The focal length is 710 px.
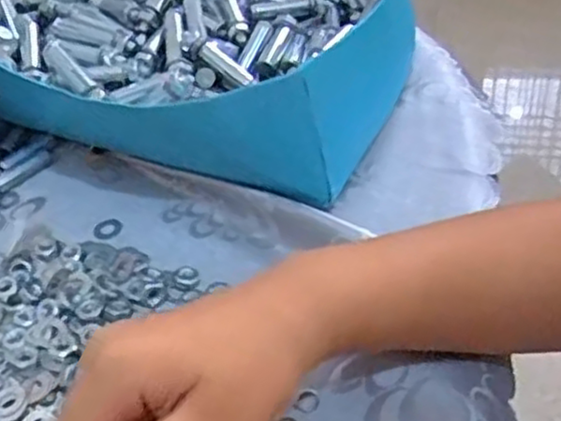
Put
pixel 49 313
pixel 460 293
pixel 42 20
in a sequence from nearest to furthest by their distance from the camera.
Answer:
pixel 460 293 < pixel 49 313 < pixel 42 20

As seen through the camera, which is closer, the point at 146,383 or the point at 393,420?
the point at 146,383

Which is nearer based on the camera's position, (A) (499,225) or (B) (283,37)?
(A) (499,225)

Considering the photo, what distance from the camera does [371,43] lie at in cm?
42.0

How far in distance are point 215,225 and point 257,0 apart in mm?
160

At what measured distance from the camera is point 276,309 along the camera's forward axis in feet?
0.924

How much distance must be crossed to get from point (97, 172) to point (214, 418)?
272mm

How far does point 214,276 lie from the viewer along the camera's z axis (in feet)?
1.310

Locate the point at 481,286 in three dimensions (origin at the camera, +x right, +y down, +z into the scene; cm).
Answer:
(9.1, 3.4, 31.8)

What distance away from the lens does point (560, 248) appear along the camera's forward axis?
1.101ft

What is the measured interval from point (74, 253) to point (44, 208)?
0.170ft

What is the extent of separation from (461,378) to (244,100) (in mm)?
176

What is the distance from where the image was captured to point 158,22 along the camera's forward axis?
0.442m

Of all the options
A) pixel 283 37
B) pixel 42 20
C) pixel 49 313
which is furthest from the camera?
pixel 42 20

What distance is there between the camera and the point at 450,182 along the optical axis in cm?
44.1

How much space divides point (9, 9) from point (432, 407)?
0.392m

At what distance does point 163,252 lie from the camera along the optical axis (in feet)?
1.365

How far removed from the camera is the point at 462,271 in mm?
316

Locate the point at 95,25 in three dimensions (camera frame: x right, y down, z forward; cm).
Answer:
(-11.6, -11.7, 44.7)

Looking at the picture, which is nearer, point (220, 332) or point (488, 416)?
point (220, 332)

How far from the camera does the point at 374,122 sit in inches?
17.77

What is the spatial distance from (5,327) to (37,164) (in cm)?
13.1

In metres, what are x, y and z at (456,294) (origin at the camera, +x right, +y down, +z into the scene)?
(0.079, 0.037, 0.315)
